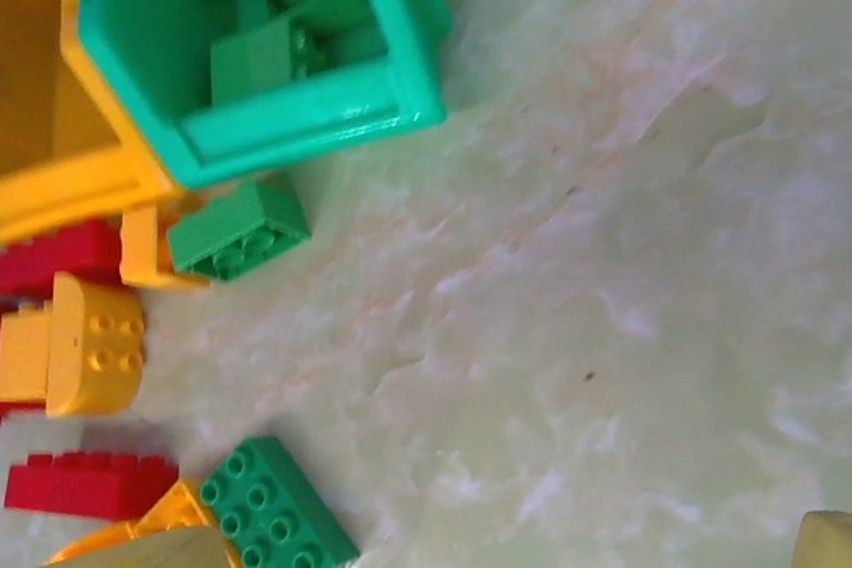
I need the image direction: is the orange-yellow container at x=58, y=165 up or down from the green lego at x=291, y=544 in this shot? up
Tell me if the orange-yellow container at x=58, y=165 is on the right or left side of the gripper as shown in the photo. left
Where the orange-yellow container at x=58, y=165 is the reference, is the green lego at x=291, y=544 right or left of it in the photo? right
